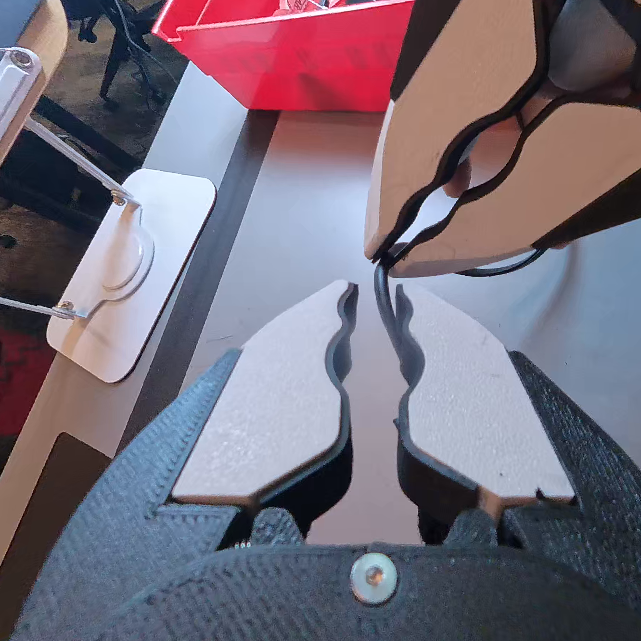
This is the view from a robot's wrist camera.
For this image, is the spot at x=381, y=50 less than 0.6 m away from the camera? Yes.
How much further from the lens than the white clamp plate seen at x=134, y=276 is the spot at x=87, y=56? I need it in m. 2.209
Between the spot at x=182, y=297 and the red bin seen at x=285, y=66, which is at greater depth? spot at x=182, y=297
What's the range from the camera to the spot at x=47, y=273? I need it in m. 2.073
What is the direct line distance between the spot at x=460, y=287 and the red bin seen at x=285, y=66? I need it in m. 0.234
